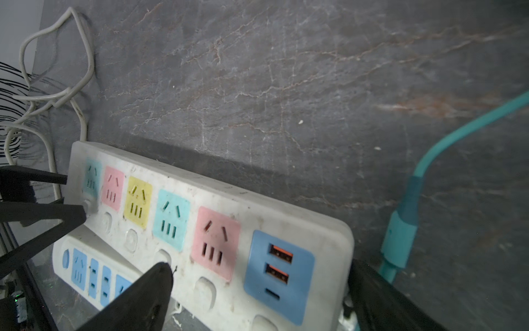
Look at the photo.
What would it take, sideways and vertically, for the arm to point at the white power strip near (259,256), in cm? Move 0.2 cm to the right and 0.8 cm up to align with the white power strip near (259,256).
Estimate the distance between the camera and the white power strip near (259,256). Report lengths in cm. Maybe 9.1 cm.
